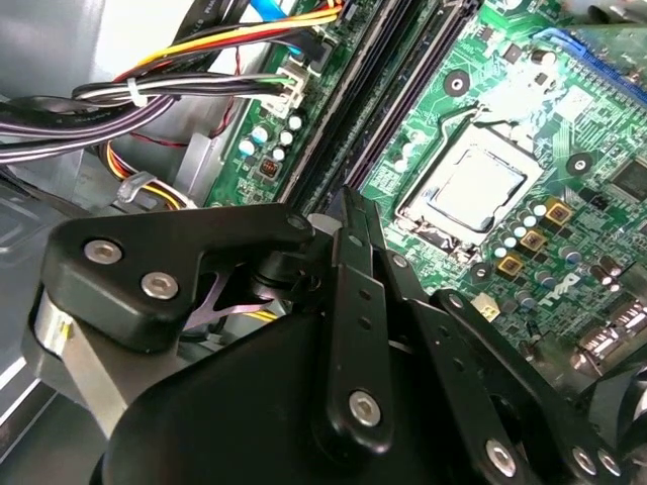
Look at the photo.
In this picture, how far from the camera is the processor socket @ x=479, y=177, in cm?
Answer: 19.9 centimetres
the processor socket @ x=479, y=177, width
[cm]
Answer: 5.5 centimetres
